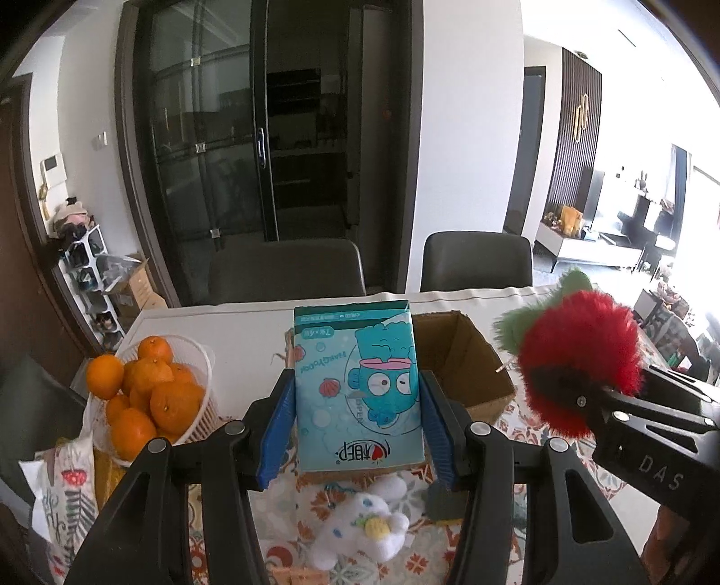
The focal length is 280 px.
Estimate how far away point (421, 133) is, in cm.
110.5
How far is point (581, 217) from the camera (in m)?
1.88
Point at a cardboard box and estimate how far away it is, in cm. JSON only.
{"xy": [451, 348], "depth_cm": 39.0}
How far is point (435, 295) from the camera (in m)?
0.64
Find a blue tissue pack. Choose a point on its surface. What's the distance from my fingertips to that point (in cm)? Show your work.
Where the fingertips would meet: pixel (356, 378), depth: about 13.1 cm
Blue tissue pack: pixel (356, 362), depth: about 10.8 cm
Forward = object depth - fingertip depth = 10.8 - 13.1 = -2.3 cm
Right of the fingertips: about 0.0 cm
Down from the fingertips: about -1.2 cm
Distance = sqrt(forward^2 + right^2 + down^2) = sqrt((-2.3)^2 + 0.0^2 + (-1.2)^2) = 2.6 cm
